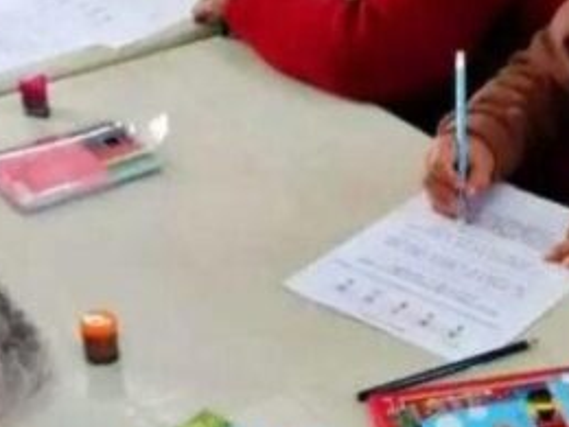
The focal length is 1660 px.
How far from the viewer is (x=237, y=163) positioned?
1.84m

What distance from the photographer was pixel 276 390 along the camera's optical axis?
1.45 m

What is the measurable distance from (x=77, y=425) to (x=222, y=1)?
858 millimetres

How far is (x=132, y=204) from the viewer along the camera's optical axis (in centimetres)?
175

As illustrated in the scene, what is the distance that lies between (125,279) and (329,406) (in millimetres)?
290

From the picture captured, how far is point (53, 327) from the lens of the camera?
1.54 meters

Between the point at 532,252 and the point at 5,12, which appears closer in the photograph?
the point at 532,252

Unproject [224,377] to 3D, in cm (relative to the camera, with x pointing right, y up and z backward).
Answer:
(-5, -15, -147)

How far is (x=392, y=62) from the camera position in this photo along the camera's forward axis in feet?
6.57

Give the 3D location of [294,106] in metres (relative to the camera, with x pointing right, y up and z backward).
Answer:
(0.01, 0.13, -1.98)

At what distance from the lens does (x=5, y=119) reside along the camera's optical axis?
1.96 meters

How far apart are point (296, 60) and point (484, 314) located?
0.60 meters

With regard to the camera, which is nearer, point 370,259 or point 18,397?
point 18,397

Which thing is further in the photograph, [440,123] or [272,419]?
[440,123]

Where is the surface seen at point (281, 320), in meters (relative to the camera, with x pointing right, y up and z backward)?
(0.00, -0.10, -1.55)

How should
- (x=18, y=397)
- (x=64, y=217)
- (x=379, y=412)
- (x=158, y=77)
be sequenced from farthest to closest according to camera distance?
1. (x=158, y=77)
2. (x=64, y=217)
3. (x=379, y=412)
4. (x=18, y=397)

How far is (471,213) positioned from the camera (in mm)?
1723

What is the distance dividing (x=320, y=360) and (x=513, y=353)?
17 centimetres

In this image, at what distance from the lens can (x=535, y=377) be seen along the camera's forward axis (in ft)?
4.73

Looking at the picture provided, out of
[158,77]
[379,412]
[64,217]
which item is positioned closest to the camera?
[379,412]

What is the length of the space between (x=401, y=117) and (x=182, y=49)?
11.8 inches

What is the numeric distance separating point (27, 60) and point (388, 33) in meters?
0.46

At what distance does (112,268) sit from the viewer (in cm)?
164
